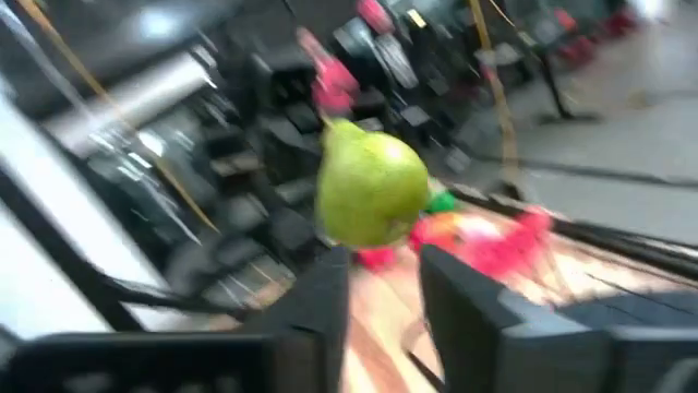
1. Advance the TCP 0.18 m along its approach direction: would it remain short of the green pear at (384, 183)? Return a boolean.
False
